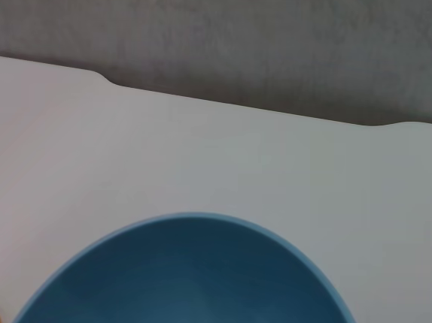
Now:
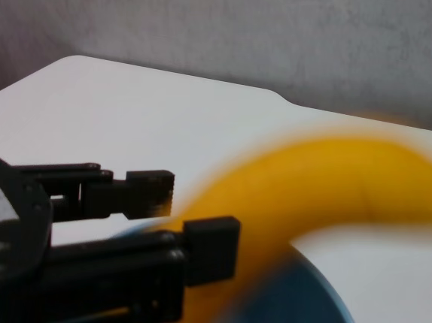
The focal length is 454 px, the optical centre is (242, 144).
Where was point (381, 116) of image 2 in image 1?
[199, 93]
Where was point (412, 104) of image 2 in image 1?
[222, 81]
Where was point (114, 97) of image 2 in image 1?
out of view
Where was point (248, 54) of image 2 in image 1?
[69, 35]
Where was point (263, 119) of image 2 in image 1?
[83, 100]
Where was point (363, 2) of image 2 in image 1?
out of view
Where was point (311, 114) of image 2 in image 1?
[132, 93]
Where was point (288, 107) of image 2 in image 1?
[111, 88]
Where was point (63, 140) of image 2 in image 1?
out of view
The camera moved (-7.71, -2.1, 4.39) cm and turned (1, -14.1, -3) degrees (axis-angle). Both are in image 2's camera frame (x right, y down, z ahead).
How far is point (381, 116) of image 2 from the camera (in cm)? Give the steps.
In image 1: (199, 93)
Lens distortion: small
Corrected for the turn = (199, 93) rotated by (-1, 14.1, 3) degrees = (314, 101)
Shift in x = 314 - 381 = -67 px
Pixels from centre = 314 - 242 = 72 px
Depth = (focal length · move right - pixels from centre · move ahead) / shift = (454 · (-7.71) - 72 · 4.39) / (-67) = (-3500.34 - 316.08) / (-67) = -3816.42 / (-67) = 57.0 cm
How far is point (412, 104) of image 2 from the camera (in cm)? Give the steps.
In image 1: (222, 81)
Lens distortion: small
Corrected for the turn = (222, 81) rotated by (-1, 14.1, 3) degrees = (338, 90)
Shift in x = 338 - 412 = -74 px
Pixels from centre = 338 - 242 = 96 px
Depth = (focal length · move right - pixels from centre · move ahead) / shift = (454 · (-7.71) - 96 · 4.39) / (-74) = (-3500.34 - 421.44) / (-74) = -3921.78 / (-74) = 53.0 cm
